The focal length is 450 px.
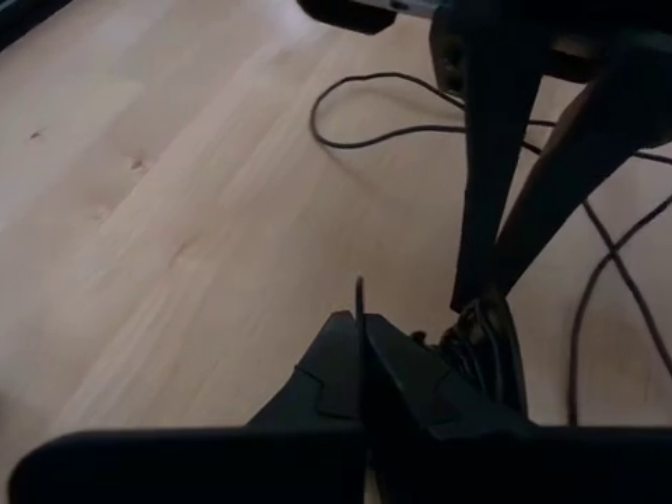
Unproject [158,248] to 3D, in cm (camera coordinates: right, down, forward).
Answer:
(-7.8, -0.2, 19.6)

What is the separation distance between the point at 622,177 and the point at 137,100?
25.3cm

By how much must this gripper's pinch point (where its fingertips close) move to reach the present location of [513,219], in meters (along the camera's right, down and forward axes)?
(0.041, -0.029, 0.014)

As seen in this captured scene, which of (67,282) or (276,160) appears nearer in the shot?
(67,282)

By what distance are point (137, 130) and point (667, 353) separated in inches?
10.14

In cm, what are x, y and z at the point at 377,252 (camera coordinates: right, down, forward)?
(1.7, 0.0, 18.9)

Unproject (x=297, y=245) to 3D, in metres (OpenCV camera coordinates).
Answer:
(-0.017, -0.003, 0.194)

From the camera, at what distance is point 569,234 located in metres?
0.190

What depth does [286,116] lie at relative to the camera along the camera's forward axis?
0.241m

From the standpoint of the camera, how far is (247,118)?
0.242 m

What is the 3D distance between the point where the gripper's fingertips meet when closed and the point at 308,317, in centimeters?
6.7

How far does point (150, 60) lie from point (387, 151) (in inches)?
6.53

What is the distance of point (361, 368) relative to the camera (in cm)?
7.7

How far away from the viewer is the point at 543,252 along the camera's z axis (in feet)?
0.609

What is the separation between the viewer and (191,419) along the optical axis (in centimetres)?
15.5

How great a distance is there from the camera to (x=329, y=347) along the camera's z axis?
84 mm

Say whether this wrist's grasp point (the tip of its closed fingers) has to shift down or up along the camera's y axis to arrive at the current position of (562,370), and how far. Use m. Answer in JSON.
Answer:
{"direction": "down", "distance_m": 0.021}

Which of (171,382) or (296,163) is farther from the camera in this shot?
(296,163)

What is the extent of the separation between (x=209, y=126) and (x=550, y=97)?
0.590 ft

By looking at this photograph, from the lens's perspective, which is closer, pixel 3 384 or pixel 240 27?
pixel 3 384

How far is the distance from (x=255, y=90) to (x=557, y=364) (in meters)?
0.203

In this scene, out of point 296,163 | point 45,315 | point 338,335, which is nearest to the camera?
point 338,335

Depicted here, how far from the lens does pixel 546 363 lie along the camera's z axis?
0.526ft

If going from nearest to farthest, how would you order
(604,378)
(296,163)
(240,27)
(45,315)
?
(604,378) → (45,315) → (296,163) → (240,27)

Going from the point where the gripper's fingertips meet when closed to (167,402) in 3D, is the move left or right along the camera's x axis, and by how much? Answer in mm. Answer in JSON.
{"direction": "left", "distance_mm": 67}

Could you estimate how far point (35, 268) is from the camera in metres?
0.194

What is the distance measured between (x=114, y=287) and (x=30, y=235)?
57mm
